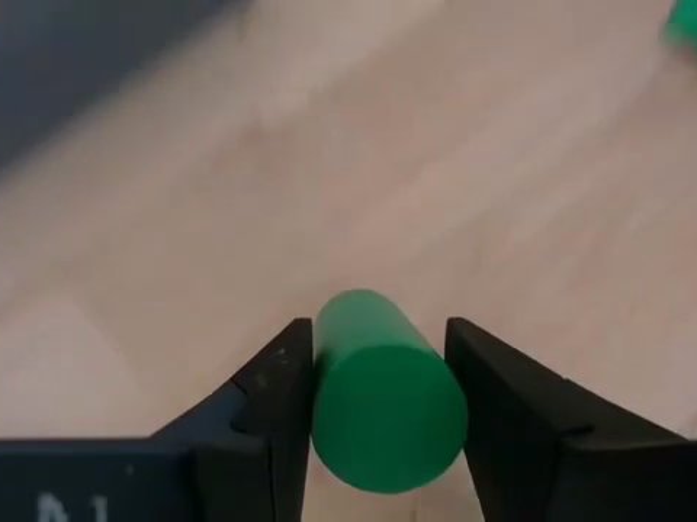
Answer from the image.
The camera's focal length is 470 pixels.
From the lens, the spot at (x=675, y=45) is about 20.6 centimetres away.
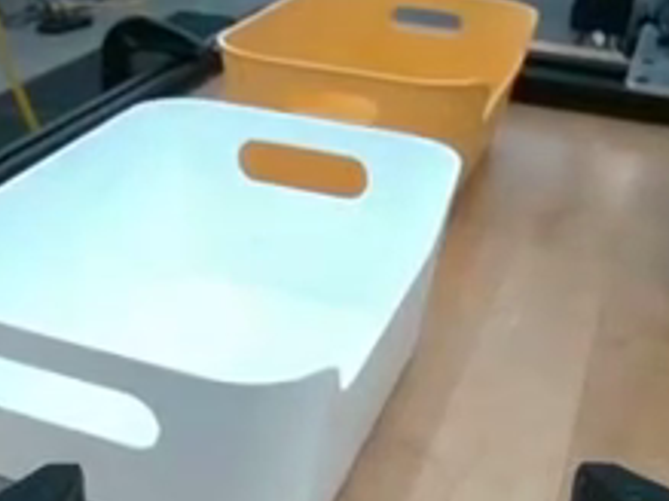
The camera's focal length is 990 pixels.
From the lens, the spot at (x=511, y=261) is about 49.9 centimetres away.
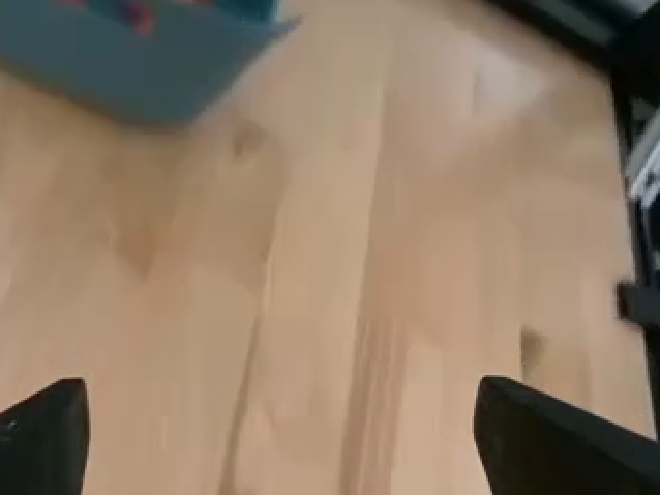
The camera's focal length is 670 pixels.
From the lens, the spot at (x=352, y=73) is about 38.2 centimetres away.
